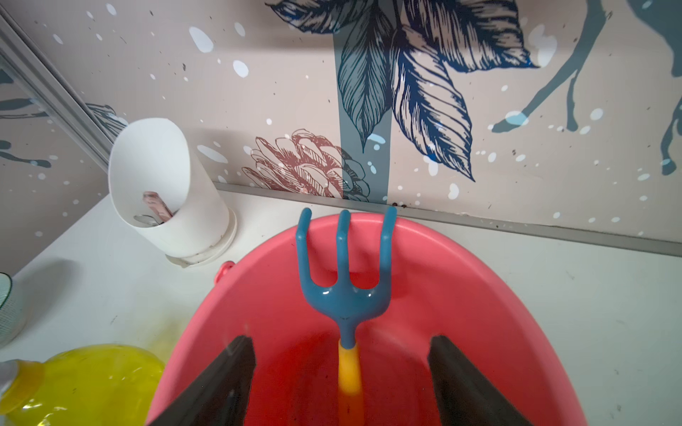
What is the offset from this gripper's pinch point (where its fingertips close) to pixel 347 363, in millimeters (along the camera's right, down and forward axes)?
(4, 72, 110)

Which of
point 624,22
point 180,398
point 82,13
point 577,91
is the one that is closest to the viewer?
point 180,398

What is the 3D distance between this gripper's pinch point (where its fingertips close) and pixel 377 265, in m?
0.107

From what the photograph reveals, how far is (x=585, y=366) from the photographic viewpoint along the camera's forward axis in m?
0.265

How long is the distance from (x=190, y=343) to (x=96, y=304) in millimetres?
358

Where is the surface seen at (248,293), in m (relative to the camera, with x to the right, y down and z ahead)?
(-0.066, 0.055, 0.169)

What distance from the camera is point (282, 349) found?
215 mm

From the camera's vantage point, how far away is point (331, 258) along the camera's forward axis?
0.633 ft

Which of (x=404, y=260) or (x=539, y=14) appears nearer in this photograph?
(x=404, y=260)

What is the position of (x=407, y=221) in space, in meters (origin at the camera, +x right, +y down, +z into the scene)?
(0.050, 0.008, 0.183)

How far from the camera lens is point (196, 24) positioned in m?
0.338

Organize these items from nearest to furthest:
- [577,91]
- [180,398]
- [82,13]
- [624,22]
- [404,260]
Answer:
1. [180,398]
2. [404,260]
3. [624,22]
4. [577,91]
5. [82,13]

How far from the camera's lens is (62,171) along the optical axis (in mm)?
495

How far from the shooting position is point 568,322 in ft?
0.963

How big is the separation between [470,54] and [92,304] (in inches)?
24.34

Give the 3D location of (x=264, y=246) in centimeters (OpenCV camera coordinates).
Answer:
(-5.7, 2.5, 17.6)

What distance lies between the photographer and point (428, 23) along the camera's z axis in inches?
11.10

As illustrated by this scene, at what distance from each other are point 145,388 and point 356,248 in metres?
0.261

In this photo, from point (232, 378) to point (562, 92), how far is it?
42.5cm

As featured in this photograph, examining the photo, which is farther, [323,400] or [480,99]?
[480,99]

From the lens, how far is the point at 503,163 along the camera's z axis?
374mm

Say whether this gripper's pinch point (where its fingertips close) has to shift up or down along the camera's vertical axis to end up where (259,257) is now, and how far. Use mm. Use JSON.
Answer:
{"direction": "up", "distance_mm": 19}

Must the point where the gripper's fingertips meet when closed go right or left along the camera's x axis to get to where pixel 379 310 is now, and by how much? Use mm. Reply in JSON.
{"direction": "right", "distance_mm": 29}

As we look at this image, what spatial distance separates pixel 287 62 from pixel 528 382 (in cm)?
40.4

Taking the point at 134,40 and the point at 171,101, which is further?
the point at 171,101

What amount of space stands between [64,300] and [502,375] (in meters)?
0.568

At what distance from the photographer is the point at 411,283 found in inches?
8.03
